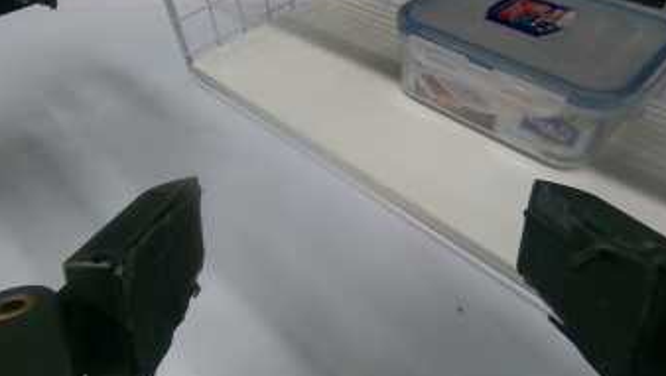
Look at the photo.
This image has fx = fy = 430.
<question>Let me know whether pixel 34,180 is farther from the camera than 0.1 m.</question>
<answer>yep</answer>
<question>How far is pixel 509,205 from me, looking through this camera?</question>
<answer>0.206 m</answer>
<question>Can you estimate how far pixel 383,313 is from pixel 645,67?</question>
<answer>0.155 m</answer>
